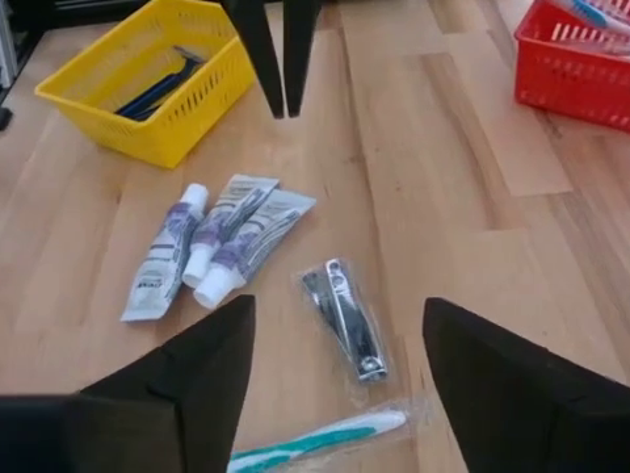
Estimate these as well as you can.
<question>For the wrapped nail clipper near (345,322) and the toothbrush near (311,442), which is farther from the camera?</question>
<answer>The wrapped nail clipper.</answer>
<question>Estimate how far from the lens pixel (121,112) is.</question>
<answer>About 14.0 inches.</answer>
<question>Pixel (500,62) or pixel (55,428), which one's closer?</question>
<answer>Pixel (55,428).</answer>
